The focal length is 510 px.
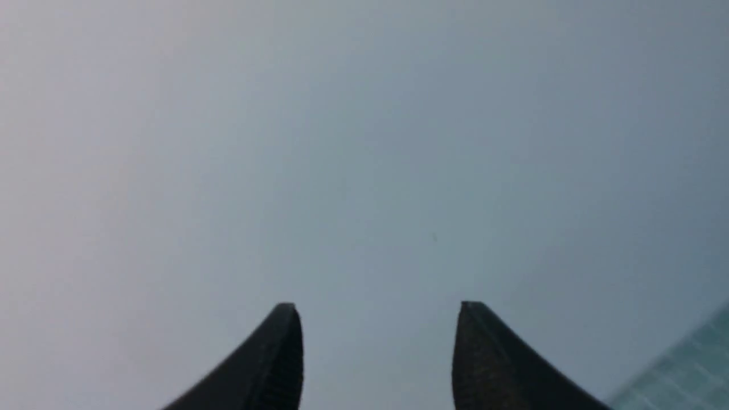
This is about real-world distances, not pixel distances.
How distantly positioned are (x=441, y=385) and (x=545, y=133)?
11.51 inches

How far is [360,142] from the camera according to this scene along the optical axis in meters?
0.442

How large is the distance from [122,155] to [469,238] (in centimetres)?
31.7

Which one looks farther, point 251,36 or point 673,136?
point 673,136

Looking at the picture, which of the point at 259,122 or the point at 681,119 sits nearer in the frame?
the point at 259,122

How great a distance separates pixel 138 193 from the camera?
392 millimetres

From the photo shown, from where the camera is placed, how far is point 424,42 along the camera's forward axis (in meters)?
0.434

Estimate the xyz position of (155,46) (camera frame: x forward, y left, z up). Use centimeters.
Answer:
(37.0, 15.1, 11.8)

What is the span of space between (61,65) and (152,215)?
0.121m

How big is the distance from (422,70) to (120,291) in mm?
305

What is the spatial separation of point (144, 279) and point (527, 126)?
367mm

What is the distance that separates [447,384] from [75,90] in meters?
0.458

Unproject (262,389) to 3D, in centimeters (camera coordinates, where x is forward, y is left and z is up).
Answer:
(8.0, 1.6, -2.8)

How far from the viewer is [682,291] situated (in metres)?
0.719

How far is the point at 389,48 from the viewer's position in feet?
1.399

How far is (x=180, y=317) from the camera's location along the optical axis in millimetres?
427

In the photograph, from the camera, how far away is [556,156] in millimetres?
521

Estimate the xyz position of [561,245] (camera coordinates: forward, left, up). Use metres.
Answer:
(0.574, -0.218, -0.037)

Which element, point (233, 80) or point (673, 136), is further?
point (673, 136)

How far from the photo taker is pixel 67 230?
0.383 meters

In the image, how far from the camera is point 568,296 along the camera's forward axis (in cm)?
61.5
